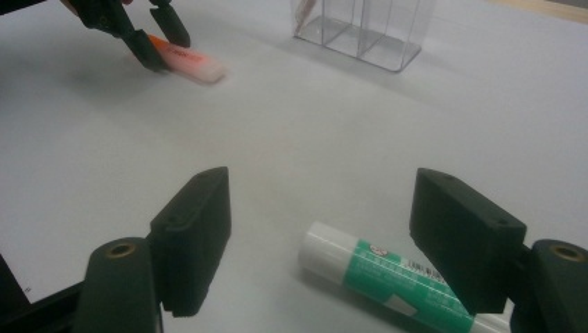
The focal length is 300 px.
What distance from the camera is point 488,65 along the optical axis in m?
0.283

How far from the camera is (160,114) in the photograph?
257 mm

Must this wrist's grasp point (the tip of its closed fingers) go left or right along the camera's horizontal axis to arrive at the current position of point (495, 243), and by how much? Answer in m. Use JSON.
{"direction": "right", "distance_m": 0.036}

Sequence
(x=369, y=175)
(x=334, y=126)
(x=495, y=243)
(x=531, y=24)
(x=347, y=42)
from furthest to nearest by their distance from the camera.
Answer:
(x=531, y=24), (x=347, y=42), (x=334, y=126), (x=369, y=175), (x=495, y=243)

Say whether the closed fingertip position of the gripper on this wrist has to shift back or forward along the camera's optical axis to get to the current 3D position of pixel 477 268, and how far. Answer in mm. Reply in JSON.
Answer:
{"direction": "back", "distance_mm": 42}

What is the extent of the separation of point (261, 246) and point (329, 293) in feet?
0.154

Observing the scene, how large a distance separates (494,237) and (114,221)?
0.205 m

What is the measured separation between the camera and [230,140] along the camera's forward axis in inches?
9.22

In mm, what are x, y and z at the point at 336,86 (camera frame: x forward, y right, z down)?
(271, 38, -72)

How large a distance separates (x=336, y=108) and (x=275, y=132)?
5.6 cm

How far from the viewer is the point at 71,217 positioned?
19.6cm

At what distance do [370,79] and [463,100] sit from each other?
3.14 inches

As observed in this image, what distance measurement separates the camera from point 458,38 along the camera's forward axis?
31.5 cm

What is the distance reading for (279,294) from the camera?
16.1 centimetres

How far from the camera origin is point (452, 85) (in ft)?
0.873

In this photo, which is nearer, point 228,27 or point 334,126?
point 334,126

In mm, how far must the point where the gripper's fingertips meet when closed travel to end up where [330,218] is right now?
81

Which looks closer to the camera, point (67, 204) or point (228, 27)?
point (67, 204)

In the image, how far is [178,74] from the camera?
0.293 metres

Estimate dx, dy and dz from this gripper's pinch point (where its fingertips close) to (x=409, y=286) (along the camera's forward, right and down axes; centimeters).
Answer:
(2.3, 4.4, 4.7)

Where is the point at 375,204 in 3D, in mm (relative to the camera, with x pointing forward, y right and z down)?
(193, 52, 24)

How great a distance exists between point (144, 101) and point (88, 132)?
0.170ft

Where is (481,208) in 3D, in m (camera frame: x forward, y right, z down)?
(0.073, 0.046, 0.010)

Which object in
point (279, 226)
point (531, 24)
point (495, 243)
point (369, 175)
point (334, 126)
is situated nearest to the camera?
point (495, 243)

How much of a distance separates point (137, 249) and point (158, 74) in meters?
0.273

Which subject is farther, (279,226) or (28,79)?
(28,79)

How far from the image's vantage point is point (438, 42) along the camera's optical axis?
12.26 inches
